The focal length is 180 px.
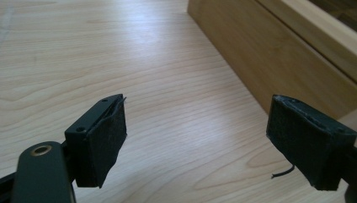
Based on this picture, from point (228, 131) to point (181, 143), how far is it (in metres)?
0.046

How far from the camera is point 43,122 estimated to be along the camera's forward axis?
0.491 ft

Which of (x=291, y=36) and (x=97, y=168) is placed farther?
(x=291, y=36)

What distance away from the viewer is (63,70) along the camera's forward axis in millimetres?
182

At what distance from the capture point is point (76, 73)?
0.596 feet

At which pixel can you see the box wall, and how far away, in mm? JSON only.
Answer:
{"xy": [270, 54], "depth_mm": 169}

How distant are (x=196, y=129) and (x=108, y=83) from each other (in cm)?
9.7

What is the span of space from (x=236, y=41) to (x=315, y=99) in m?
0.098

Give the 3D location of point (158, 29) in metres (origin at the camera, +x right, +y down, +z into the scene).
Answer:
(-0.026, -0.096, 0.241)

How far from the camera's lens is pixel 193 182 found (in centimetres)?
14.0

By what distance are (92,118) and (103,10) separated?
232 millimetres

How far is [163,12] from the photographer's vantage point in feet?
0.878

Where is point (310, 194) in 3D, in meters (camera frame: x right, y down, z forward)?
(0.105, 0.074, 0.144)

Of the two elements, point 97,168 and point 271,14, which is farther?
point 271,14

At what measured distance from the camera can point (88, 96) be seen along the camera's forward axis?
0.555ft

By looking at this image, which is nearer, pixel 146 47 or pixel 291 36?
pixel 291 36

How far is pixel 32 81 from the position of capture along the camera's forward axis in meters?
0.169

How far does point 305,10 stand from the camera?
0.464 feet
